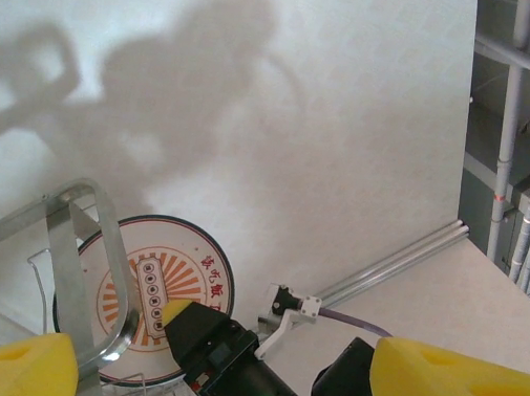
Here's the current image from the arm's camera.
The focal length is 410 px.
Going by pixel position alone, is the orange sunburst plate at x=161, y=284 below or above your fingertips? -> Above
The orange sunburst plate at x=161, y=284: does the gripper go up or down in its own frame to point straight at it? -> Down
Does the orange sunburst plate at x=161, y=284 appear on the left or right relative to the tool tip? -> Left
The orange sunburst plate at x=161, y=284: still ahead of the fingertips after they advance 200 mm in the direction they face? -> Yes
